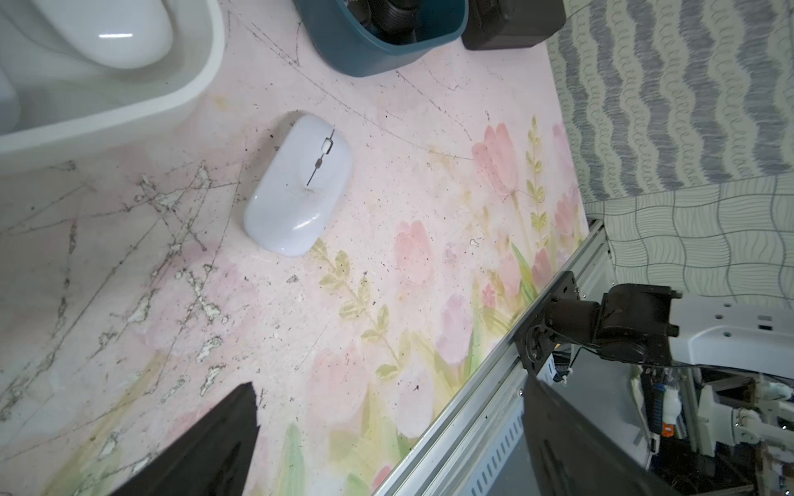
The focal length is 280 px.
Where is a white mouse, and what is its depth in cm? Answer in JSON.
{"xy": [290, 205], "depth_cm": 20.6}
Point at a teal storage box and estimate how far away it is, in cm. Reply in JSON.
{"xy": [354, 52], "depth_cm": 22.0}
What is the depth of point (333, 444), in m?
0.239
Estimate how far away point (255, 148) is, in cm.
21.6
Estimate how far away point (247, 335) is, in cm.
20.6
